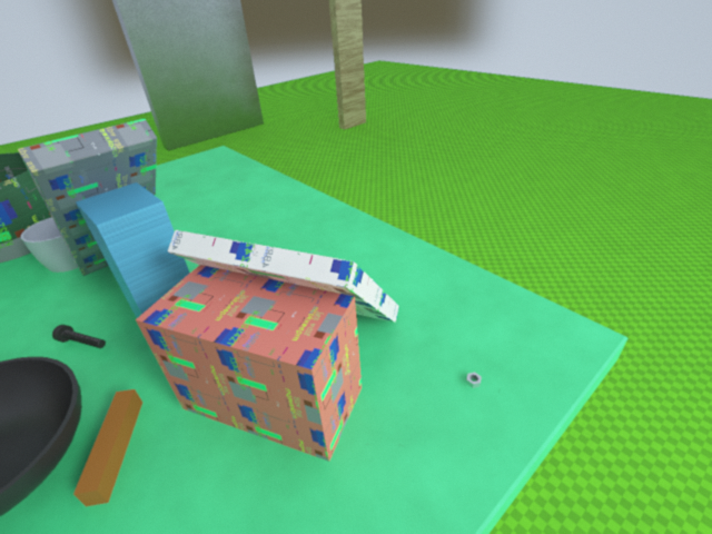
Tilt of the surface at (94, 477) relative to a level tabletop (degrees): 1°
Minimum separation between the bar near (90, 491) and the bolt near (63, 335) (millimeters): 70mm
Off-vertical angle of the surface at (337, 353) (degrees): 0°
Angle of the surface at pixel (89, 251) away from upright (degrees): 43°
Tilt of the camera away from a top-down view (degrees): 54°
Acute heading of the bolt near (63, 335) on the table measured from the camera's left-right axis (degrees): 19°
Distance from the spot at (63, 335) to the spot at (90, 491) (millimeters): 171mm
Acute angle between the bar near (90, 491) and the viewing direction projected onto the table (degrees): 6°
